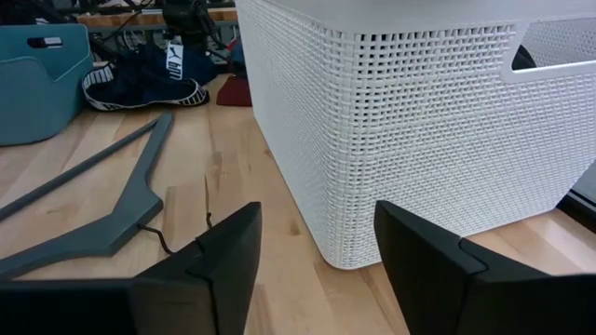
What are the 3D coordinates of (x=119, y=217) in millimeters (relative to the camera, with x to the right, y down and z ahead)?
(-176, 48, 297)

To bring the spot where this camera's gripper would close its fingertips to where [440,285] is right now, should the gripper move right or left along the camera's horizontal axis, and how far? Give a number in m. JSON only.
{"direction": "right", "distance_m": 0.022}

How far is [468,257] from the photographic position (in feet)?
0.213

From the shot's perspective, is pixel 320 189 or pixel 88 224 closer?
pixel 320 189

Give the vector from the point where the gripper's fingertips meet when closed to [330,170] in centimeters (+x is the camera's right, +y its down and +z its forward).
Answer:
(1.0, -1.7, 8.5)

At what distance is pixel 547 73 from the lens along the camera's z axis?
0.612 ft

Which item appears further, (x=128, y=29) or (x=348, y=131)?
(x=128, y=29)

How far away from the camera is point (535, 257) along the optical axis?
0.271 metres

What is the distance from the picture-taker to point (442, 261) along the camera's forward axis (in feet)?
0.218

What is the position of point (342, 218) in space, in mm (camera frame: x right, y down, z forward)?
(31, 35, 212)

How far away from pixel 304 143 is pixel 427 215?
11.3cm

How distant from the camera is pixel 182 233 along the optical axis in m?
0.291

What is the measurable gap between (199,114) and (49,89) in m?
0.206

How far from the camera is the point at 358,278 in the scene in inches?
9.91

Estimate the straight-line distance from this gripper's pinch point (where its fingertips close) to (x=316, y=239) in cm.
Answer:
17.0

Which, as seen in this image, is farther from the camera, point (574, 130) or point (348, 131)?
point (574, 130)

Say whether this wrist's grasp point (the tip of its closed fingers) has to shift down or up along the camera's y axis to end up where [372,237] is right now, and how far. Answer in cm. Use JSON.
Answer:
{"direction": "down", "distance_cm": 3.4}

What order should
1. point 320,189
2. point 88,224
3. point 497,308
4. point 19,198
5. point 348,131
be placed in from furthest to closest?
point 19,198 > point 88,224 > point 320,189 > point 348,131 > point 497,308

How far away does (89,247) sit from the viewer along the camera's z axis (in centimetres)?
26.7

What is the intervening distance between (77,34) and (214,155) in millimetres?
408

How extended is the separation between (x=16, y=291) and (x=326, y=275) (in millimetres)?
238

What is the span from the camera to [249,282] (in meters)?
0.087

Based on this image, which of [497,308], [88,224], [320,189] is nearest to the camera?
[497,308]

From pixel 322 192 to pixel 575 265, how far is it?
0.241 meters

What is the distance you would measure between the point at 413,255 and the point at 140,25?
5.845 feet

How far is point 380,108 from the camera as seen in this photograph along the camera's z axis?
0.164m

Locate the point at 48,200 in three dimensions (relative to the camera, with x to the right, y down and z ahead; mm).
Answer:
(-275, 36, 331)
